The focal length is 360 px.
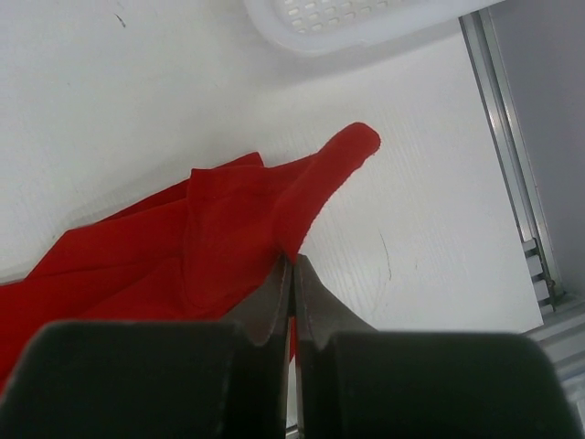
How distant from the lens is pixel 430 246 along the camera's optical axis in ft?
1.160

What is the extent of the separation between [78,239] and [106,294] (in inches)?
2.13

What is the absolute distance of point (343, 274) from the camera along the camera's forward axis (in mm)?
349

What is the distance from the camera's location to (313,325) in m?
0.077

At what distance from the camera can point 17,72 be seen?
0.303 metres

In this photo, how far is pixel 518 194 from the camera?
0.370 m

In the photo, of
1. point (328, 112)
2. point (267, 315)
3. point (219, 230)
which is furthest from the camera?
point (328, 112)

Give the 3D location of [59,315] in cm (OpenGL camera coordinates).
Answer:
(-20.3, -7.9, -30.6)

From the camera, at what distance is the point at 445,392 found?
1.17 inches

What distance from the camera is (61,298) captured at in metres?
0.305

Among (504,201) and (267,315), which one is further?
(504,201)

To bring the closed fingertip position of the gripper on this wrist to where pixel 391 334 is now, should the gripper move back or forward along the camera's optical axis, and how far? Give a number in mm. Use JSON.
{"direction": "back", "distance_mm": 116}

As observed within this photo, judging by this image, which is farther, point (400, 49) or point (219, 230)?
point (400, 49)

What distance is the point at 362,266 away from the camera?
0.349 m

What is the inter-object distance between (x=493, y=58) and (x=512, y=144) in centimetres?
9.0

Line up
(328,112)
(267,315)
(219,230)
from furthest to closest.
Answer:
(328,112) → (219,230) → (267,315)

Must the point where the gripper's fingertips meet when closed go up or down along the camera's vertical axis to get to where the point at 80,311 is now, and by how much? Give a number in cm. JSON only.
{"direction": "down", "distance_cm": 5.8}

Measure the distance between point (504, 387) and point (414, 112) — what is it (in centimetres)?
34.5

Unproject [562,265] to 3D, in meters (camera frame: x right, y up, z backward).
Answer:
(0.298, -0.046, -0.392)

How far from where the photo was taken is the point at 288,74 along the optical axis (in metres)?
0.323

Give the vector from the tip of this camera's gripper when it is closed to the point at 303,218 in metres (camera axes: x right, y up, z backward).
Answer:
(0.006, 0.020, -0.008)

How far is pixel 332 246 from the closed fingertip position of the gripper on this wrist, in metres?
0.199

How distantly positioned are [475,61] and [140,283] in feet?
1.250

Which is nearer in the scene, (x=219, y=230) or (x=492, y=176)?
(x=219, y=230)

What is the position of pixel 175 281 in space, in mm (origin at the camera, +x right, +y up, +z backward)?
(-99, -48, -299)

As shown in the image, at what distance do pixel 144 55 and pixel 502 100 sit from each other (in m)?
0.350

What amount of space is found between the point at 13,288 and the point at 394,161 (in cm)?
36.1
